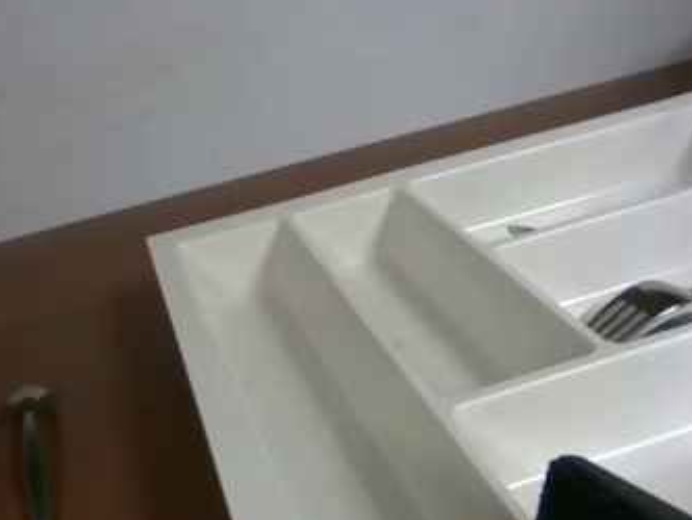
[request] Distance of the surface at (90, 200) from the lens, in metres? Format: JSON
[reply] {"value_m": 0.59}
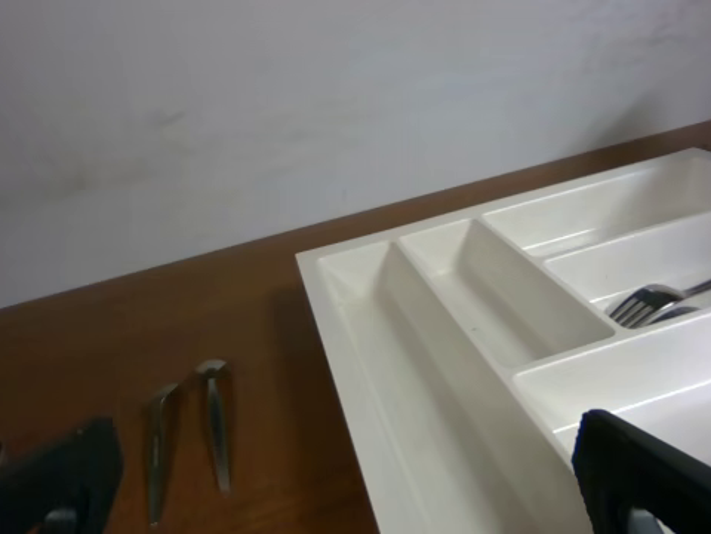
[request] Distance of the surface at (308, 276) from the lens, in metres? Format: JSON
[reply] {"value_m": 0.42}
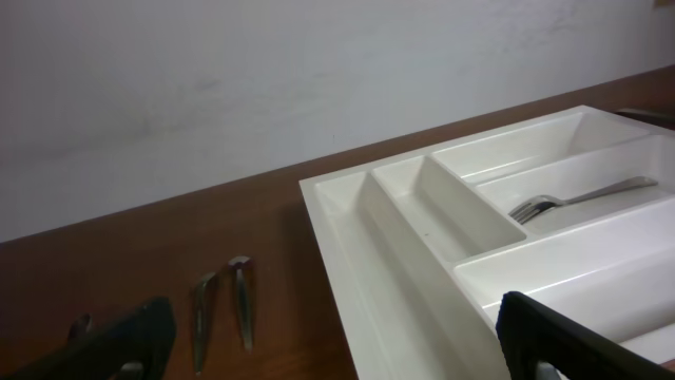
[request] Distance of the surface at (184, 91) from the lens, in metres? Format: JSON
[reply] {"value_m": 0.54}
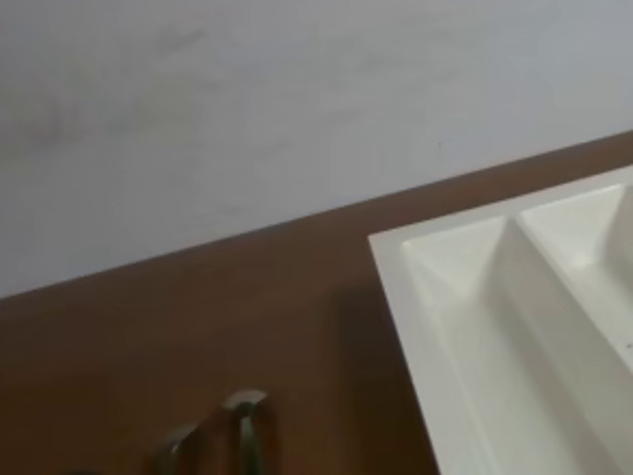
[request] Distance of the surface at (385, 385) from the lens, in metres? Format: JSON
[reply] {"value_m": 0.40}
